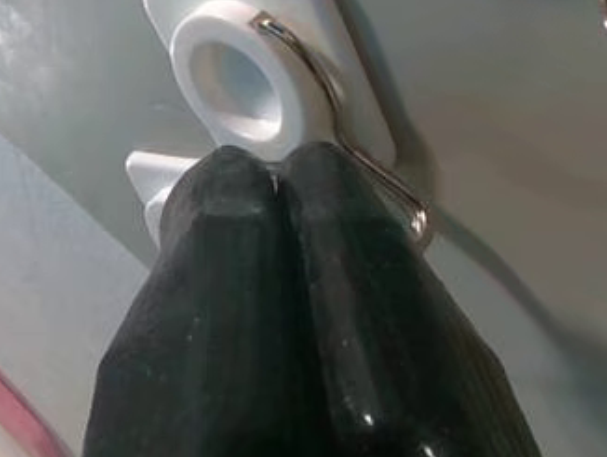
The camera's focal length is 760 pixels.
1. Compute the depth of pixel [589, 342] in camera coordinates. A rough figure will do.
0.12 m.
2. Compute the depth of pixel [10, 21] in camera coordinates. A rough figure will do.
0.19 m.
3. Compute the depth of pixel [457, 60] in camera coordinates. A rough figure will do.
0.10 m.
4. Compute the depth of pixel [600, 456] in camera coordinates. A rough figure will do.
0.14 m.
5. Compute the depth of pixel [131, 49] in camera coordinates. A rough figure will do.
0.15 m.
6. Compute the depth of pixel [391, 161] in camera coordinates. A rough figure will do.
0.12 m.
